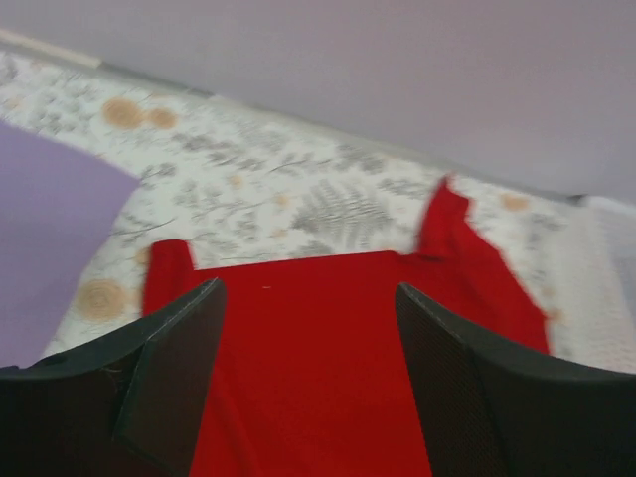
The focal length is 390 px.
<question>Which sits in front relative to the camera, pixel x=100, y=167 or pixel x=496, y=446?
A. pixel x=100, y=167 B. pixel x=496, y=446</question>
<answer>B</answer>
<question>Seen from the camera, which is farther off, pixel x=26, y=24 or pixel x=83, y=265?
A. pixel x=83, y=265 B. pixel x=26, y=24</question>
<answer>B</answer>
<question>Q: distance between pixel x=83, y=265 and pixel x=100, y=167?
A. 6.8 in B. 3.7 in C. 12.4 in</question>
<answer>B</answer>
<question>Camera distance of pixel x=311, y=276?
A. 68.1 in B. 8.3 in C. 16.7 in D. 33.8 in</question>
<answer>C</answer>
